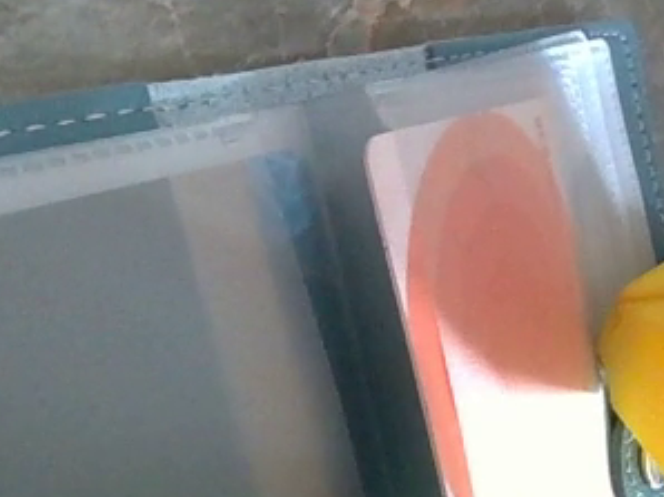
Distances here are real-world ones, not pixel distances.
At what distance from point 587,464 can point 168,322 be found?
7.2 cm

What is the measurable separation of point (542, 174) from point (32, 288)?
74 mm

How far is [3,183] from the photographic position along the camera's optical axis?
0.282 feet

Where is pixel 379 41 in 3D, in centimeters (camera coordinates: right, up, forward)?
(0.7, 2.8, 12.1)

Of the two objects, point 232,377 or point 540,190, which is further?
point 540,190

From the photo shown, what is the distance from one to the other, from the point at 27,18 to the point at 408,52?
0.053 meters

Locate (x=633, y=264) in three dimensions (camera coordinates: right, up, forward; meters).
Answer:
(0.053, -0.003, 0.148)

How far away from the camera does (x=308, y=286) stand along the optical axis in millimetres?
107

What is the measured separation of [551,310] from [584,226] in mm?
17

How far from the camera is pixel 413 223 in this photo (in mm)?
109

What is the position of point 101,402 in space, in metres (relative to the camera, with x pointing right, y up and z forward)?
(-0.022, -0.015, 0.090)

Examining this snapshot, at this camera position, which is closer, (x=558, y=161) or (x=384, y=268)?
(x=384, y=268)

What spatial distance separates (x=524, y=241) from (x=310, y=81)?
0.039 metres

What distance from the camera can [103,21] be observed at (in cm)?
9.4

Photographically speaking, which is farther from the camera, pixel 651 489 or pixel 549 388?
pixel 651 489

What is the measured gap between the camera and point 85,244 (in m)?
0.091

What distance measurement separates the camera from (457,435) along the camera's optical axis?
0.112 meters

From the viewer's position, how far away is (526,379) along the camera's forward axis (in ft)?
0.401

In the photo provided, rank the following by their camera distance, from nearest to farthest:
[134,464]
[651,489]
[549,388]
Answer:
[134,464] < [549,388] < [651,489]

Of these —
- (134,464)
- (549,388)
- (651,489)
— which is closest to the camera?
(134,464)

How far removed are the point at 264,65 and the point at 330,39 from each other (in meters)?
0.012

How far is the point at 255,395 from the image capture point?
10.1 centimetres

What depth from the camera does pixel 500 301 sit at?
0.120 metres
